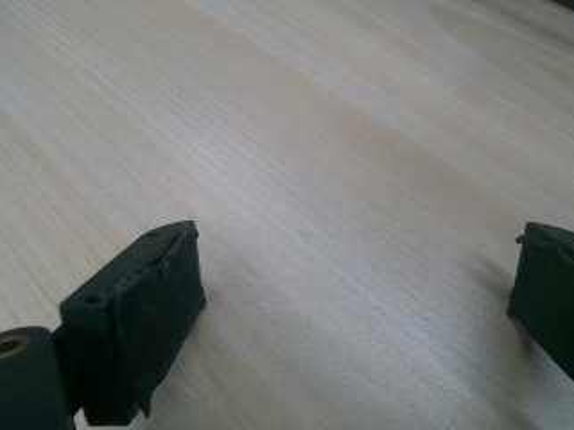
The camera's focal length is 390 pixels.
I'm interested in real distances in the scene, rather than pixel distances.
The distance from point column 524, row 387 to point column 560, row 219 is 52 mm.
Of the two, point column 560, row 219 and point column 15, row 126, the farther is point column 15, row 126.
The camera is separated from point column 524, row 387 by 91 mm.
